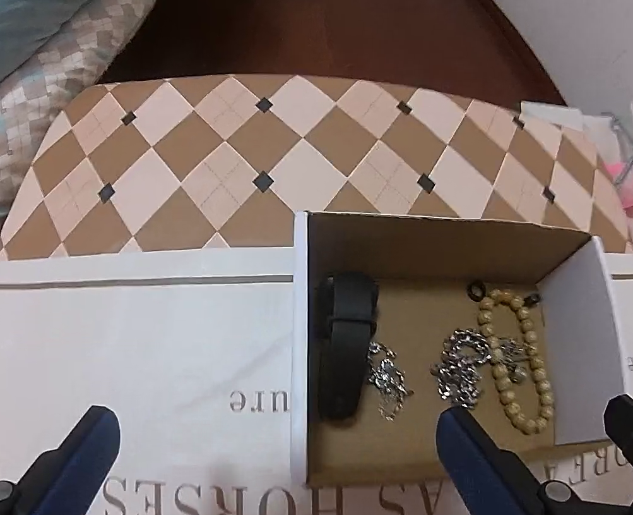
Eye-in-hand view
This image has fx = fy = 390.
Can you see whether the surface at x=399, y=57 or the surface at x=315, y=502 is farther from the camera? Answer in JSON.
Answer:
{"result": "surface at x=399, y=57"}
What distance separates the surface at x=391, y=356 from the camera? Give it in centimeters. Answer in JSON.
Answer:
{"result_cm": 22.0}
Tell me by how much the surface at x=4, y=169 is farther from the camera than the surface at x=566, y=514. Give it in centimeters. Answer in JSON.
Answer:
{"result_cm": 22.8}
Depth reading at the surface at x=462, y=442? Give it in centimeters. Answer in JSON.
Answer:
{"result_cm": 9.3}
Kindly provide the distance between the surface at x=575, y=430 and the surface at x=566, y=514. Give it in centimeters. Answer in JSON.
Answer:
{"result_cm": 17.7}
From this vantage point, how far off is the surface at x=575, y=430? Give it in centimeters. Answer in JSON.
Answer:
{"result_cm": 18.4}
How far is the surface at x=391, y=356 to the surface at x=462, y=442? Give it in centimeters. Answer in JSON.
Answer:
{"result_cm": 12.7}
